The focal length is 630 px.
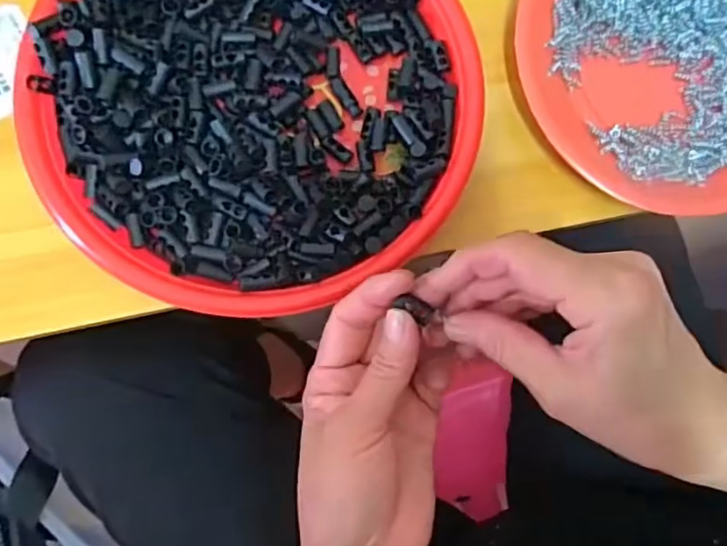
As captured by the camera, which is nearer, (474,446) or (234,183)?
(234,183)

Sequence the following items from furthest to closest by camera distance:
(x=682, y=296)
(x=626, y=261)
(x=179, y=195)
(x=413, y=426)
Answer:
(x=682, y=296) → (x=179, y=195) → (x=413, y=426) → (x=626, y=261)

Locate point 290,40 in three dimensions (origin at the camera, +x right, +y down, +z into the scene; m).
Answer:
(-0.040, -0.133, 0.364)

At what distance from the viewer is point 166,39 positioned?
1.178ft

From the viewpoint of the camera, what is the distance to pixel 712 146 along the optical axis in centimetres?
36.0

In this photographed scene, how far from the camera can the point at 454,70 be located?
35.7cm

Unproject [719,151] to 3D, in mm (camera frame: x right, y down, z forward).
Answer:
(219, -75, 357)

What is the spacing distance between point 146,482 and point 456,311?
25.0 centimetres

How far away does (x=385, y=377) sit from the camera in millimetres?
279

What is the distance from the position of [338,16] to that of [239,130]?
0.295 feet

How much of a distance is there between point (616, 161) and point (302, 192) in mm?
186

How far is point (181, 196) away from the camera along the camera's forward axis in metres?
0.349

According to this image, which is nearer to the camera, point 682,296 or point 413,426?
point 413,426

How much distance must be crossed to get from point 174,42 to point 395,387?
8.96 inches

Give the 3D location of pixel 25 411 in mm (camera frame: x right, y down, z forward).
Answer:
(-197, 82, 406)

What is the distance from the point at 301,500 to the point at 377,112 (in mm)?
211

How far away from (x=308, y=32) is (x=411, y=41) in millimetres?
60

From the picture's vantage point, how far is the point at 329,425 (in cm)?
27.8

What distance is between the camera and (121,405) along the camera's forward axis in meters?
0.419

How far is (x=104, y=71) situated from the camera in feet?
1.156

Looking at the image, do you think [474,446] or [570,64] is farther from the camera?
[474,446]

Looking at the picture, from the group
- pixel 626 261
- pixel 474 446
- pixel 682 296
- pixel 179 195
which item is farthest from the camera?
pixel 474 446

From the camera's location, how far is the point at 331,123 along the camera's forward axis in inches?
14.29
